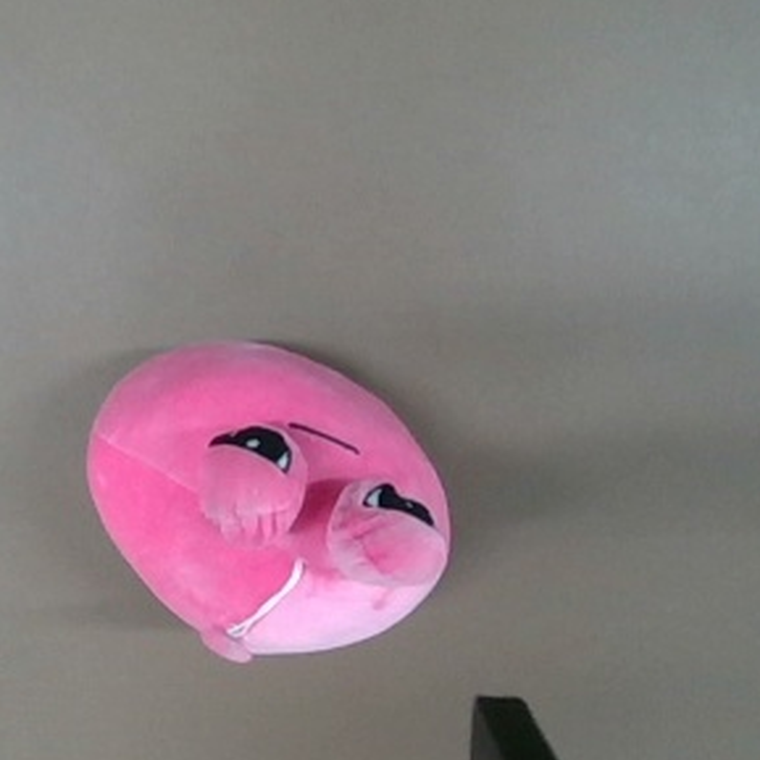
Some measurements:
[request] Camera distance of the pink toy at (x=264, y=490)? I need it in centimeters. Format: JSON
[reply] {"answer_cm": 40.1}
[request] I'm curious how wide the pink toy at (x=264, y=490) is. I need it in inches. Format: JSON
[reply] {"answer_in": 5.6}
